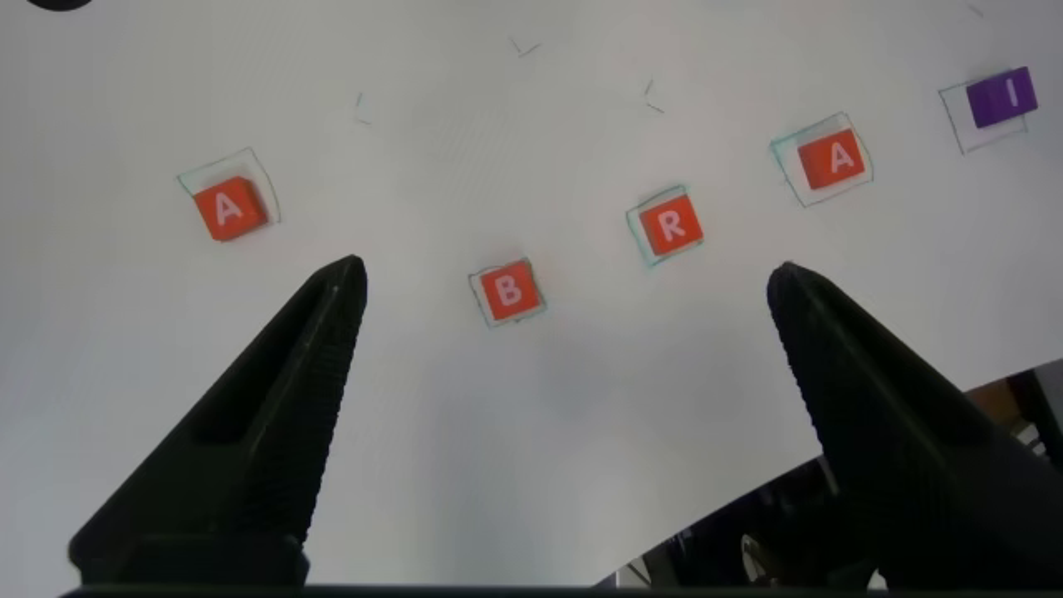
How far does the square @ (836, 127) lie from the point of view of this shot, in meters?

0.352

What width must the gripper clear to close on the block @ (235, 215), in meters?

0.034

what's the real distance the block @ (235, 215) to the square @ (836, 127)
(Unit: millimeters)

386

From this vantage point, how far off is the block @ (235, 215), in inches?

12.5

